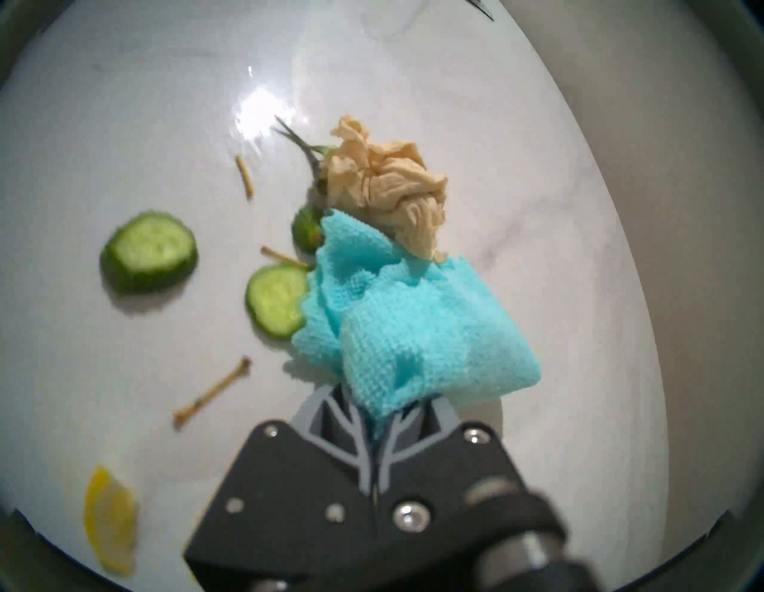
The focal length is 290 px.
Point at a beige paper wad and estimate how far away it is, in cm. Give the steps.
Pixel: (389, 180)
Edges: (328, 150), (445, 216)
Apparent span = √((445 − 328)² + (216 − 150)²) = 134 px
True span ≈ 5.6 cm
Depth = focal length × true span / apparent span = 290 × 5.6 / 134 = 12.1 cm
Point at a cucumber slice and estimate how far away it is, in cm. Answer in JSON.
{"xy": [276, 300], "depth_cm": 10.1}
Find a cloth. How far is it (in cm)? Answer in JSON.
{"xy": [413, 331], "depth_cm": 9.0}
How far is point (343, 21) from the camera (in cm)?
18.3
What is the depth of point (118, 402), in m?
0.070
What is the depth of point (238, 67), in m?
0.123
